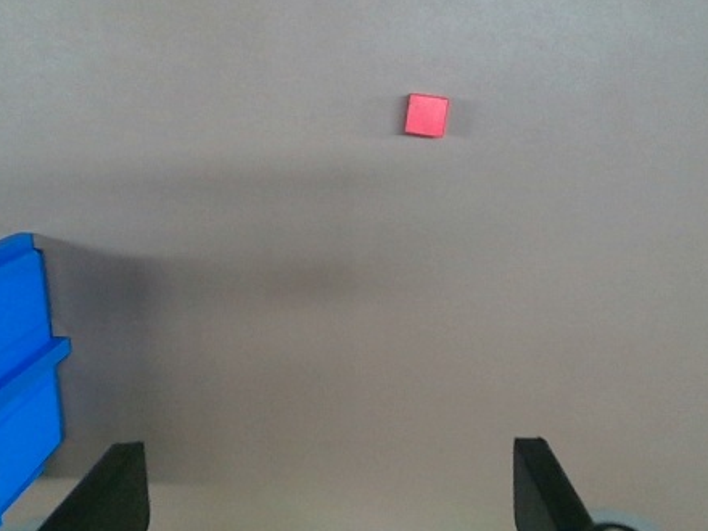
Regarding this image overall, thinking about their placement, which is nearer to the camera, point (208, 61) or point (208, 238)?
point (208, 61)

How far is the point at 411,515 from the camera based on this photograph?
717 millimetres

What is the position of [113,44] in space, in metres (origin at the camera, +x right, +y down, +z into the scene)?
(-0.230, -0.212, 0.587)

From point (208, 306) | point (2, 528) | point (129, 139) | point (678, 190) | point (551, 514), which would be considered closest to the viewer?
point (551, 514)

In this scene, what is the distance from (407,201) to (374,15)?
17.8cm

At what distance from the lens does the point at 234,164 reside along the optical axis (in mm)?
613

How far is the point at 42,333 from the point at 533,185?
0.527 meters

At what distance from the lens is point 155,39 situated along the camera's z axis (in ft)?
1.909

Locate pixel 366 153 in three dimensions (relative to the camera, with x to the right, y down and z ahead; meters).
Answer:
(0.012, -0.108, 0.597)

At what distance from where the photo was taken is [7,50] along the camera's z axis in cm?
59.9

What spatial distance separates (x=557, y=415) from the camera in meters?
0.661

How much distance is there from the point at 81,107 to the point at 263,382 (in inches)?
13.29

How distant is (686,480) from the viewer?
669 mm

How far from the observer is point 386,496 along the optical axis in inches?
28.08

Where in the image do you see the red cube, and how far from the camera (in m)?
(423,115), 0.551 m

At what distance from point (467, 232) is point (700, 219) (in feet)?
0.731

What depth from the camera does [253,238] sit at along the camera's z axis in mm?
635

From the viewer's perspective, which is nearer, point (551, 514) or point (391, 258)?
point (551, 514)
